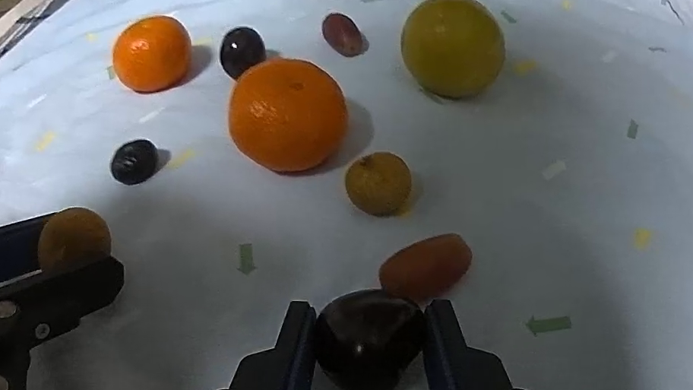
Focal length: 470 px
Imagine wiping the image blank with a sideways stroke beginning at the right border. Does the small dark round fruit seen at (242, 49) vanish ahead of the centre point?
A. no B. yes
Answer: A. no
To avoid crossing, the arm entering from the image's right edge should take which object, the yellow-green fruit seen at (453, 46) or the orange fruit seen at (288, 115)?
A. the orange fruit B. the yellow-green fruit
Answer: B. the yellow-green fruit
